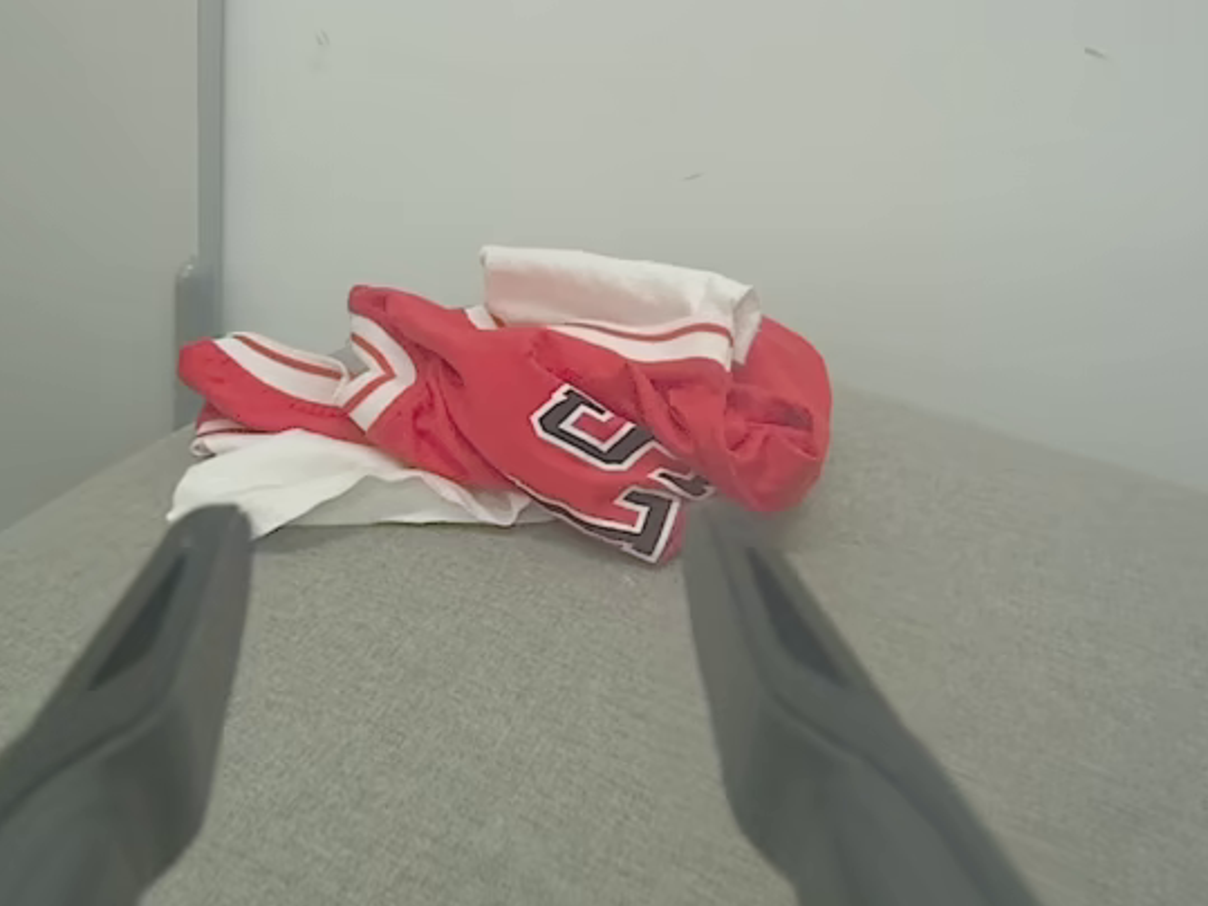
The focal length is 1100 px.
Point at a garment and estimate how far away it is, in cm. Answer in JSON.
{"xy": [536, 400], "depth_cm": 37.0}
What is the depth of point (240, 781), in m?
0.285
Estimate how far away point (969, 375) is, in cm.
69.5
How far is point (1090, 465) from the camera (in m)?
0.484
